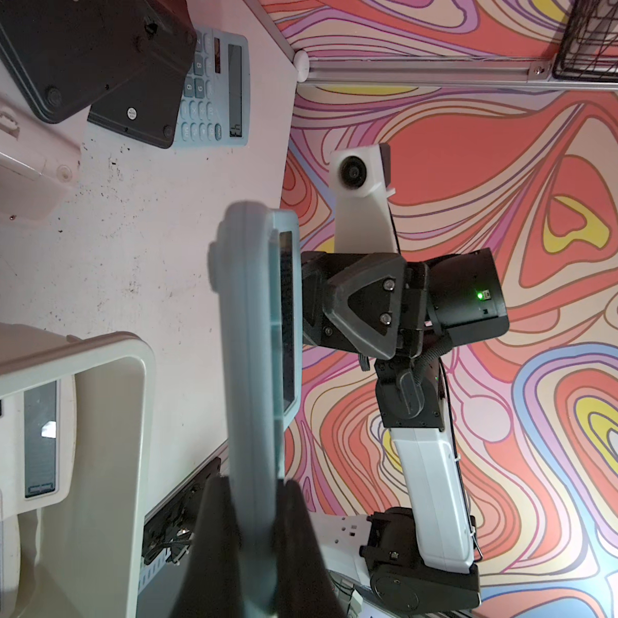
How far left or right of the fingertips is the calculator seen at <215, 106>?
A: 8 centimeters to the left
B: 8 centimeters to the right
A: 8 centimeters to the left
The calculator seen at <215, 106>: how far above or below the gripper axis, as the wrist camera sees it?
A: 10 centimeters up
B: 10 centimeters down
A: 10 centimeters up
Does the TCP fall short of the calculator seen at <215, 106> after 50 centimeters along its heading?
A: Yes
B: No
B: No
